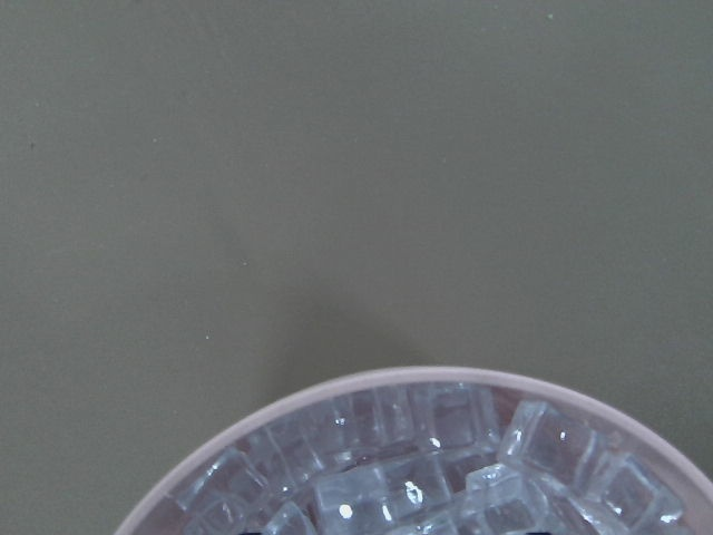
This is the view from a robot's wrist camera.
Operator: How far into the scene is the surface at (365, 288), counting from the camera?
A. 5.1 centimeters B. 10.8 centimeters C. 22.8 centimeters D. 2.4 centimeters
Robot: C
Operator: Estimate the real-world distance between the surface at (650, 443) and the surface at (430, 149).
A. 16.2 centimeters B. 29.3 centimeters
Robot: A
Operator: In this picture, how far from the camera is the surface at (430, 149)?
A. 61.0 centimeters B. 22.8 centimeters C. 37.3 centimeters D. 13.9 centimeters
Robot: B
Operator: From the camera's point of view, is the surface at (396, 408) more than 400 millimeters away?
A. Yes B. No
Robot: B
